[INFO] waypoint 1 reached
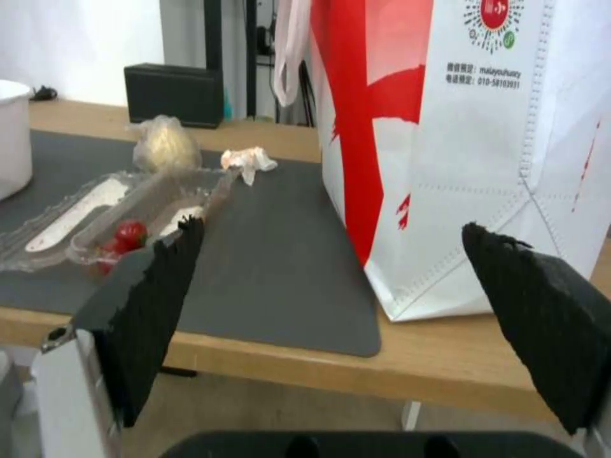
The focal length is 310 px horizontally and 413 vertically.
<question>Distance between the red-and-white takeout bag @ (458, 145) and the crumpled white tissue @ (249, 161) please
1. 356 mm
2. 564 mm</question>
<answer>1</answer>
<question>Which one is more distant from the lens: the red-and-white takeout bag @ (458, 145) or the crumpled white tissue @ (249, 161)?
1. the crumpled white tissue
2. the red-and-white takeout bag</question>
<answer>1</answer>
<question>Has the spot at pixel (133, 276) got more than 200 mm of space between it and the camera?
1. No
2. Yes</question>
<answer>1</answer>
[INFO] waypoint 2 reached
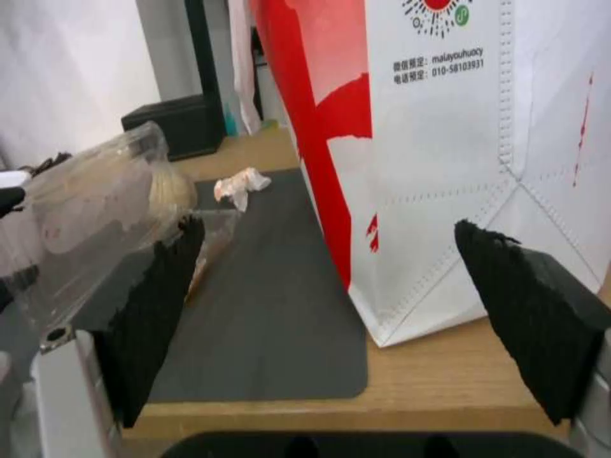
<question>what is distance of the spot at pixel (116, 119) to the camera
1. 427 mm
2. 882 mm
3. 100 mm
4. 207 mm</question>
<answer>2</answer>
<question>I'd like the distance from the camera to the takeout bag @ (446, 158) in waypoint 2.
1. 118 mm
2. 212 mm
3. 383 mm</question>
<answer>2</answer>
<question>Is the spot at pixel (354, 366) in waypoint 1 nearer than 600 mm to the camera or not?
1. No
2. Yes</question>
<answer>2</answer>
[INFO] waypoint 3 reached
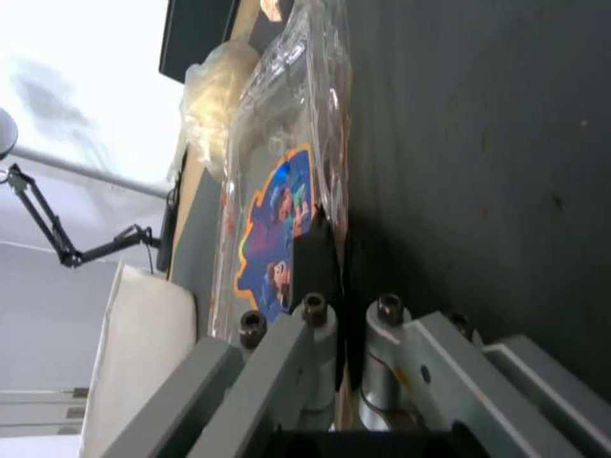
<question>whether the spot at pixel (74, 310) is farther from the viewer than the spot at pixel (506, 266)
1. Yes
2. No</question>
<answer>1</answer>
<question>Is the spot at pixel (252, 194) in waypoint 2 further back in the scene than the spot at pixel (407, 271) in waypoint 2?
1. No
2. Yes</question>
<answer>2</answer>
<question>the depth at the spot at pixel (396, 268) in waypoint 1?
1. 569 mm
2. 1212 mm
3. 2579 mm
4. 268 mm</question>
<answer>4</answer>
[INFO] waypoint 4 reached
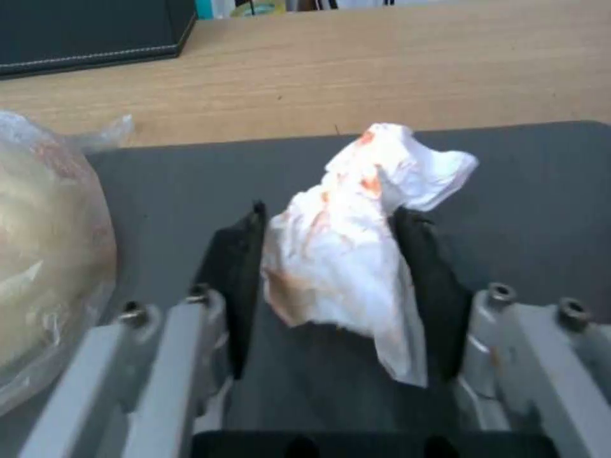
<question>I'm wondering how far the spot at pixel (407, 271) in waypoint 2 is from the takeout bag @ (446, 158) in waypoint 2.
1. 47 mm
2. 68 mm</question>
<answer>2</answer>
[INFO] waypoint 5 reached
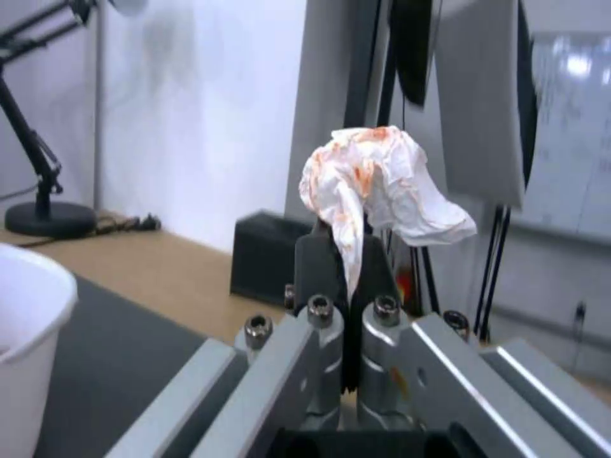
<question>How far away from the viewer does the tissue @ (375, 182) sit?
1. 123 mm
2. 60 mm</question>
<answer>1</answer>
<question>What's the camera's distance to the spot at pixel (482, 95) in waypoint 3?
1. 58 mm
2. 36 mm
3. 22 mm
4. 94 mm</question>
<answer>4</answer>
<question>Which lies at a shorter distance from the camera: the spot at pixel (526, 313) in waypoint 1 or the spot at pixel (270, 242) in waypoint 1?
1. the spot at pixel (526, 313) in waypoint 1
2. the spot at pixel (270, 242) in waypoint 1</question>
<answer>1</answer>
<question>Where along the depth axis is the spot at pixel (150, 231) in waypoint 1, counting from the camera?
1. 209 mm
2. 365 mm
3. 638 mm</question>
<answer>2</answer>
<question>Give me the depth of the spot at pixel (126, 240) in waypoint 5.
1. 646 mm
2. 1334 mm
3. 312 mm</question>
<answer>1</answer>
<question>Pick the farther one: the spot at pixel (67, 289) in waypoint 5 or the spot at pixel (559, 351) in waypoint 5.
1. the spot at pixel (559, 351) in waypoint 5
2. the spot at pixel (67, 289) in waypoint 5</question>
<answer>1</answer>
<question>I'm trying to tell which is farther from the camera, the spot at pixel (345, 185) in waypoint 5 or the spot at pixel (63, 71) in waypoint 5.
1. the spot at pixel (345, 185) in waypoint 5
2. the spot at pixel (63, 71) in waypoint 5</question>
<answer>2</answer>
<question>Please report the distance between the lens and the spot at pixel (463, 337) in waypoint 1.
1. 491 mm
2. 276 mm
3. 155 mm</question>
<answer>2</answer>
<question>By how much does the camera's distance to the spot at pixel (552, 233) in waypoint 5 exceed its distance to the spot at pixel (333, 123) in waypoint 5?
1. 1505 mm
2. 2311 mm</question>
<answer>1</answer>
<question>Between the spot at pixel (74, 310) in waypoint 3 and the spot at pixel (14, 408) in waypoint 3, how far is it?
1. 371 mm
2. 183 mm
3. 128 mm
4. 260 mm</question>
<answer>4</answer>
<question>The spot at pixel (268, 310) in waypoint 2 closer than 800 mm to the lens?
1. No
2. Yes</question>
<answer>2</answer>
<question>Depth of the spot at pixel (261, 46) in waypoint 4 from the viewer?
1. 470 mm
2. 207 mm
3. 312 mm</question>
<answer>3</answer>
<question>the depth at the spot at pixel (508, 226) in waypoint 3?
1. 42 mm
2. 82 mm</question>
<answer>2</answer>
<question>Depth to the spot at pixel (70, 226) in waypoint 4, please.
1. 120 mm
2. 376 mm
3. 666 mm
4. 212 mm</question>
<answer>1</answer>
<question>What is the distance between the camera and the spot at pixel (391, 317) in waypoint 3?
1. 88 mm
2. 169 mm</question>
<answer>1</answer>
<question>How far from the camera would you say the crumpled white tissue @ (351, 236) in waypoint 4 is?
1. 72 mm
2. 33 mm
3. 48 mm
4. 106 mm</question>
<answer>4</answer>
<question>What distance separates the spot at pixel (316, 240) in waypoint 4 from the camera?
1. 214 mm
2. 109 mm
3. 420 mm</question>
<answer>2</answer>
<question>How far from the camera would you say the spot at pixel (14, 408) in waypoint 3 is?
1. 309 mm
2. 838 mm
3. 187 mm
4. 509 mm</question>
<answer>2</answer>
